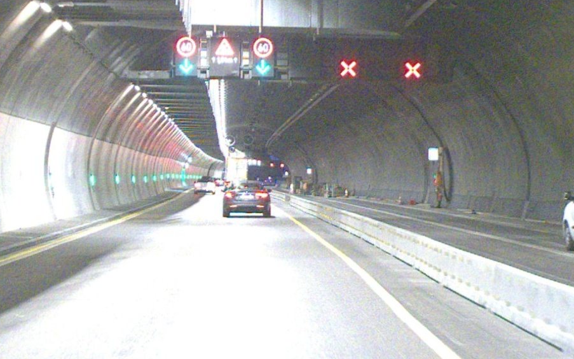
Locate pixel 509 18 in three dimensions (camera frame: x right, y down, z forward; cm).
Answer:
(681, -487, 6677)

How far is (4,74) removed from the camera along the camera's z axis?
160 ft

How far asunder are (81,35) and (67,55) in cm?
89

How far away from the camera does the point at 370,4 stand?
182ft

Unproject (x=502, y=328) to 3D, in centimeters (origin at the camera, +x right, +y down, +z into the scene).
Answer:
(218, 149, 2202)

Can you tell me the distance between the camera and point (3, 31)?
147ft

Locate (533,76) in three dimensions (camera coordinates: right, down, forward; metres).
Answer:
(8.39, -3.49, 74.23)

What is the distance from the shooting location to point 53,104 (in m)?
61.8

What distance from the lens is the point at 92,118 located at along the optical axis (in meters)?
76.0

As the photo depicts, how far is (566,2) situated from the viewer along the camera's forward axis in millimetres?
56967

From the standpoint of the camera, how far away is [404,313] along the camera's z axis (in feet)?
80.1

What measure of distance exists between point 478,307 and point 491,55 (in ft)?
174

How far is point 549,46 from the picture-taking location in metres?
65.8

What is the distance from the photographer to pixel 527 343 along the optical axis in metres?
19.9
